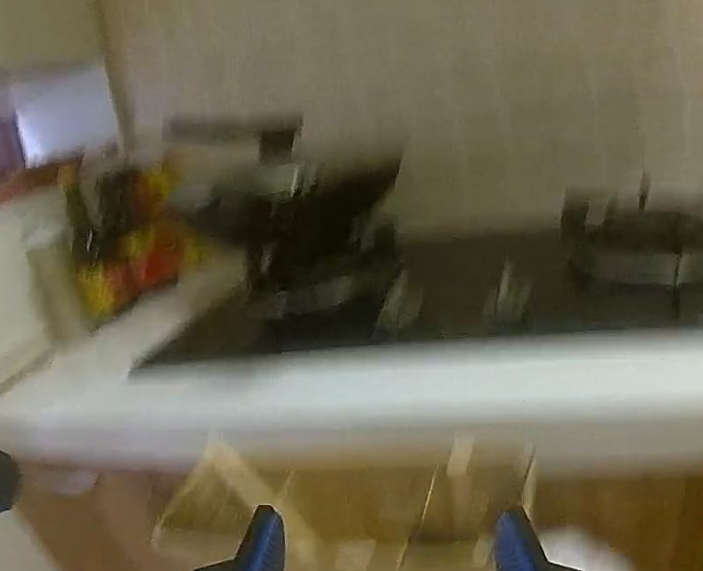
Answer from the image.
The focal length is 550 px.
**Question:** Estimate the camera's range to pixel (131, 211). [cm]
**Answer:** 93.6

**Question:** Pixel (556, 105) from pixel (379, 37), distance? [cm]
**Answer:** 30.7

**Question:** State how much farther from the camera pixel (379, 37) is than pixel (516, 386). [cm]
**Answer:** 49.2

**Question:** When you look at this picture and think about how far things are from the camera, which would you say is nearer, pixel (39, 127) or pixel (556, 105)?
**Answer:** pixel (556, 105)

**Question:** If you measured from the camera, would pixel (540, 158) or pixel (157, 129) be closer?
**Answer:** pixel (540, 158)

